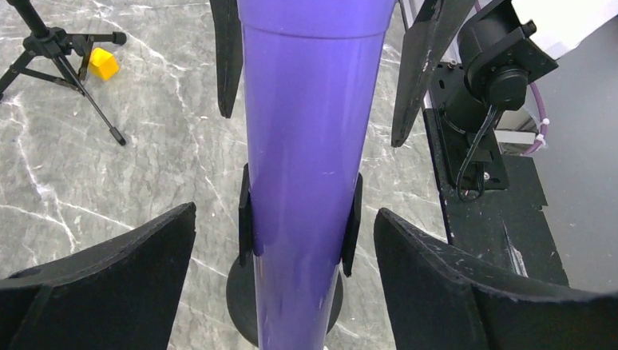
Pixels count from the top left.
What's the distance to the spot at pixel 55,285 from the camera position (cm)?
6.5 cm
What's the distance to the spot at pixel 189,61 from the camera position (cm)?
46.2 cm
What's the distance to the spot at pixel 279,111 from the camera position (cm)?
8.5 cm
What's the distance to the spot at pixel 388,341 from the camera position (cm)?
31.9 cm
